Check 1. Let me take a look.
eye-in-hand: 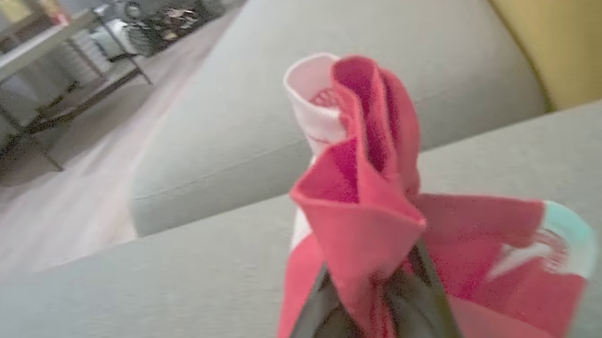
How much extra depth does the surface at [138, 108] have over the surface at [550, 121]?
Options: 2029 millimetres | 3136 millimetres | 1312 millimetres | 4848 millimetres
2029 millimetres
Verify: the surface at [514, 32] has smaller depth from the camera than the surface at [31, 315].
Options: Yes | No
No
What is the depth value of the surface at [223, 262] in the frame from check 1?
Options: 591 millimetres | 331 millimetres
331 millimetres
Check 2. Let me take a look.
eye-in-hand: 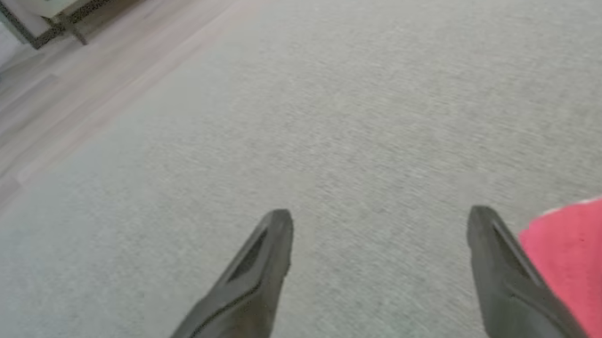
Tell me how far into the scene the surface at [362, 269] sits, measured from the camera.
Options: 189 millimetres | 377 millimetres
189 millimetres
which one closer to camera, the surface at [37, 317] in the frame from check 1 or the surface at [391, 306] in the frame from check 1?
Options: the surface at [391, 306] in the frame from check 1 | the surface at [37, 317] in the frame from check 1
the surface at [391, 306] in the frame from check 1
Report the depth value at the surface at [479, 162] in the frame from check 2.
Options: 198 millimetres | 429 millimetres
198 millimetres
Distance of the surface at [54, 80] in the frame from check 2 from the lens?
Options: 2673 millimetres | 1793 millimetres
1793 millimetres
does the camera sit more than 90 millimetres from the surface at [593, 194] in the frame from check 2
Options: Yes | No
Yes
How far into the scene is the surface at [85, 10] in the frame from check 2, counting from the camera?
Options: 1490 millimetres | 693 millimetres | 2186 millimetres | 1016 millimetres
2186 millimetres
